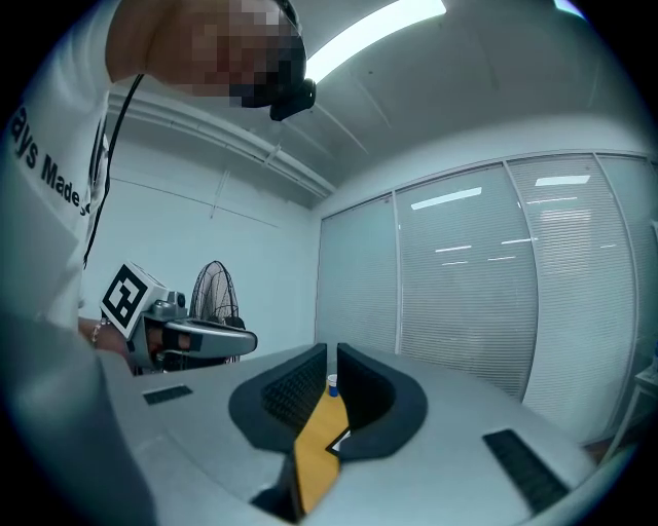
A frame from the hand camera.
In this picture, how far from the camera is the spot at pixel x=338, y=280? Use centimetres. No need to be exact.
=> Estimated at 182 cm.
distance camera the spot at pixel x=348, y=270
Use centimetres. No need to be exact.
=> Its depth is about 176 cm.
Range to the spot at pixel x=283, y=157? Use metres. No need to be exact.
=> Around 1.52 m.
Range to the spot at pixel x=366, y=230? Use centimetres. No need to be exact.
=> The camera is 169 cm from the spot at pixel x=366, y=230.
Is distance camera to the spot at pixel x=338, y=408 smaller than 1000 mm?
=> Yep
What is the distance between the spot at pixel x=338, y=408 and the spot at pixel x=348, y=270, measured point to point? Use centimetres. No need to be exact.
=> It comes to 134 cm.
